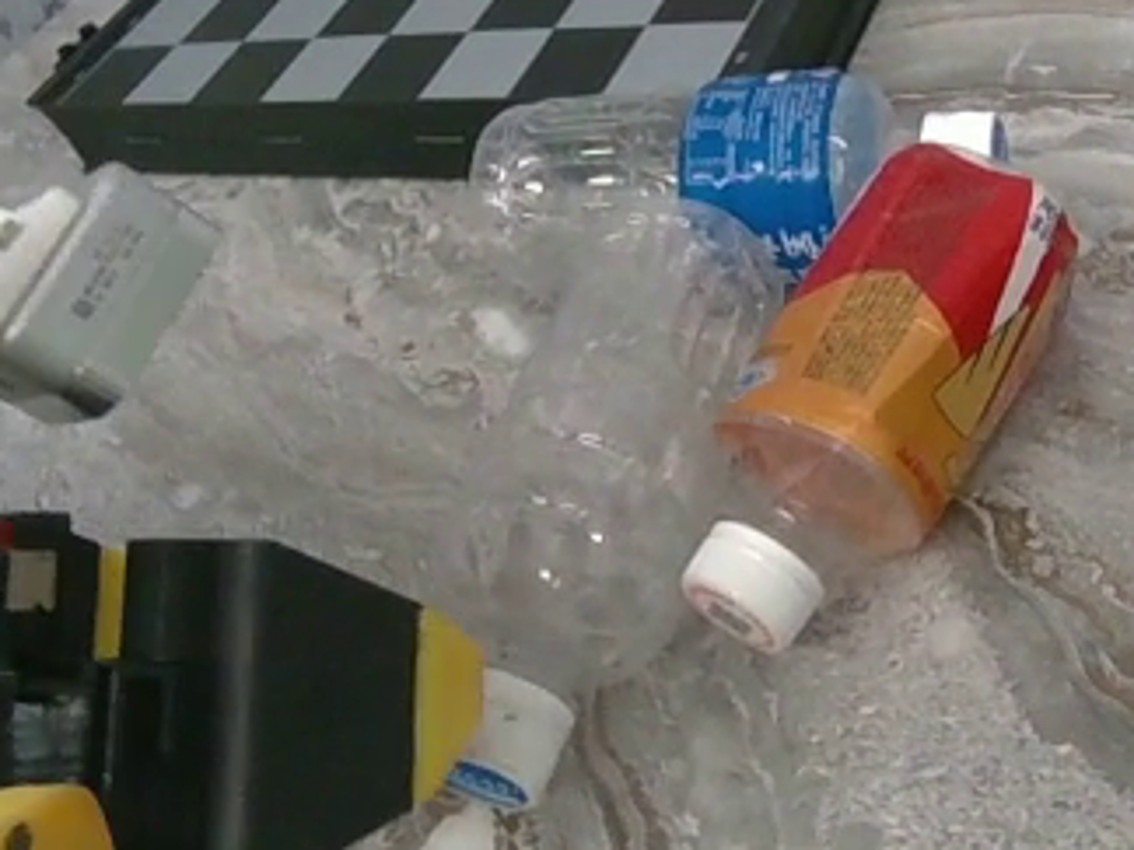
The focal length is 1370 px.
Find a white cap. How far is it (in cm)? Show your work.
Position in the image: (750, 585)
Edge pixels: (697, 549), (808, 623)
Apparent size = √((808 − 697)² + (623 − 549)²) = 133 px
Actual size ≈ 3.1 cm
Distance = focal length × actual size / apparent size = 1370 × 3.1 / 133 = 31.9 cm
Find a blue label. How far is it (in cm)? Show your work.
Position in the image: (757, 131)
Edge pixels: (679, 166), (829, 173)
Apparent size = √((829 − 679)² + (173 − 166)²) = 150 px
Actual size ≈ 4.4 cm
Distance = focal length × actual size / apparent size = 1370 × 4.4 / 150 = 40.2 cm
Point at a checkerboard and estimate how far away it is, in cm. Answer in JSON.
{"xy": [355, 19], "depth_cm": 55.7}
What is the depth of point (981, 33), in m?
0.495
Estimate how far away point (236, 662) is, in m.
0.223
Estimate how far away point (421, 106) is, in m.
0.497
